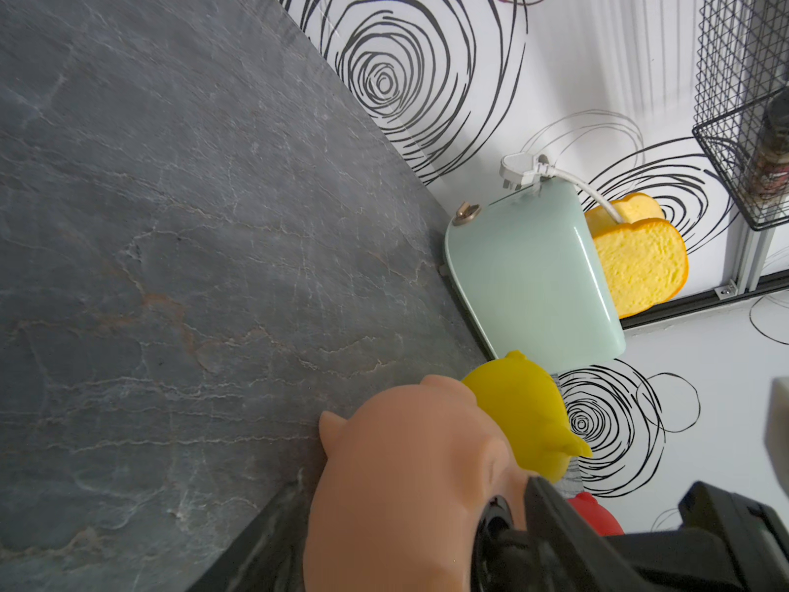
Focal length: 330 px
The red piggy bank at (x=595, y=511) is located 16 inches from the end effector's fingertips.
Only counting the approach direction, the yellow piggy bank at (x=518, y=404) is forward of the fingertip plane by 6 inches.
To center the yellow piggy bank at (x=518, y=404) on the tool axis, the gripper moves 3 inches to the right and 5 inches down.
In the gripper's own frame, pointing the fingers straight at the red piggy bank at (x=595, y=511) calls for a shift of 8 inches to the right and 11 inches down.
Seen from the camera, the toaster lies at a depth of 14 inches.
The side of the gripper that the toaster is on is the right.
